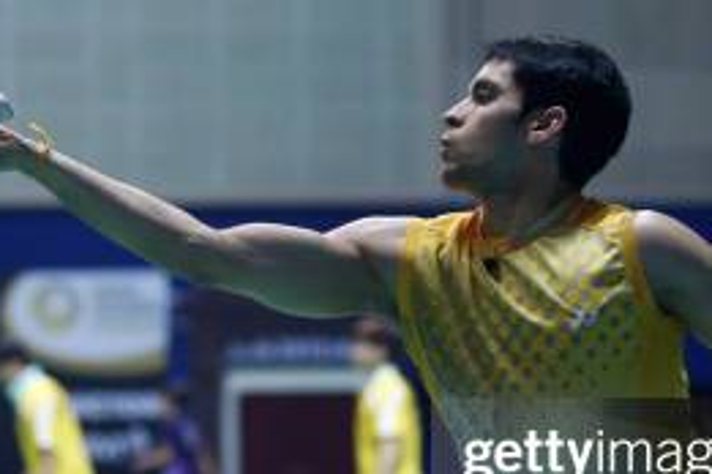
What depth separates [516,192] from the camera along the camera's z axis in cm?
366

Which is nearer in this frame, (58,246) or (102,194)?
(102,194)

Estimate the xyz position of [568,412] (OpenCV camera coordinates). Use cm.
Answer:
(34, 29, 356)

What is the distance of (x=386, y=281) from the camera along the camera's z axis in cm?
368

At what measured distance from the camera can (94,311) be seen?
79.9 feet

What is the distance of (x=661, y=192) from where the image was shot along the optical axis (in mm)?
27687

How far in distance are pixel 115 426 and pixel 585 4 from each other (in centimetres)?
828

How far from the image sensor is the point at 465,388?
11.9 ft

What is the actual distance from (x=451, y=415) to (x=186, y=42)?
77.4 feet

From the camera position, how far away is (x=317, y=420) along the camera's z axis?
947 inches

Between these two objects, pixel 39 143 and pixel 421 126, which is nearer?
pixel 39 143

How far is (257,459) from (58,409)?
1230 centimetres

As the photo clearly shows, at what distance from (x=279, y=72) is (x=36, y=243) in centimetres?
374

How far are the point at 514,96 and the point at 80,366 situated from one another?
68.8ft

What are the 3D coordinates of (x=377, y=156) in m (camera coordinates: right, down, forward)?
(0.27, -0.99, 27.06)

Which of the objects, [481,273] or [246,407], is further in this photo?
[246,407]

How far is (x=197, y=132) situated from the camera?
26992 mm

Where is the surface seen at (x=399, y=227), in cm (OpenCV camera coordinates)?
(7, -2, 370)

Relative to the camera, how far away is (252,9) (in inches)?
1065

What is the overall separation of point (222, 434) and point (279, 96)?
4.89 metres

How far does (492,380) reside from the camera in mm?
3583
